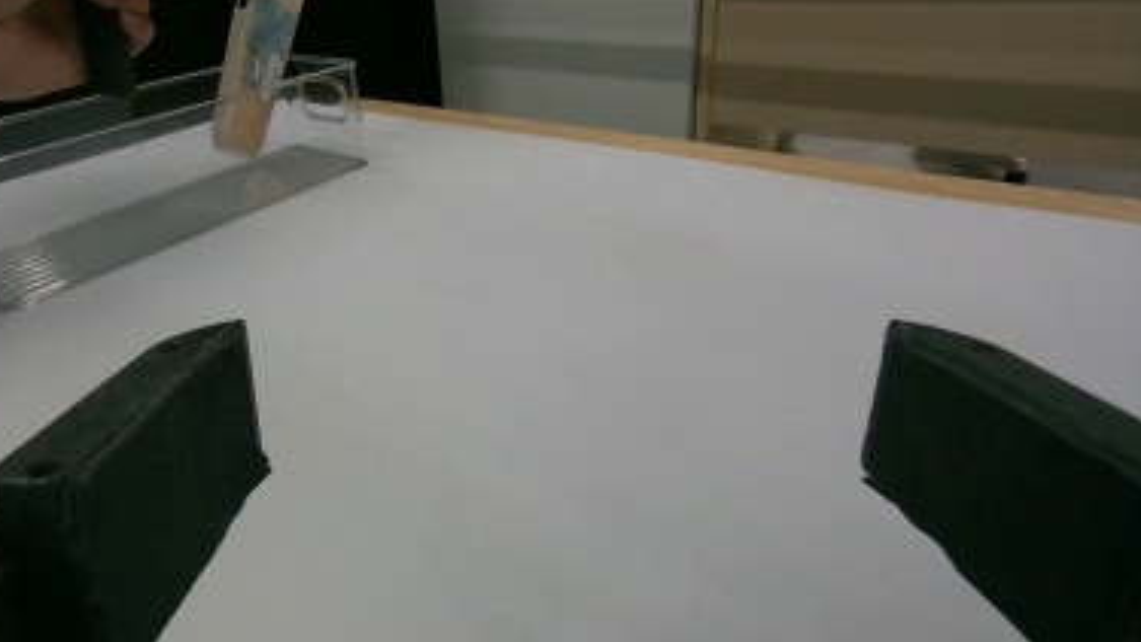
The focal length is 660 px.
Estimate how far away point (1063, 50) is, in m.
1.091
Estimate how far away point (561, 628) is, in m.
0.167
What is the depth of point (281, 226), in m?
0.402
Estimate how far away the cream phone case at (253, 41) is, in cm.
42.1
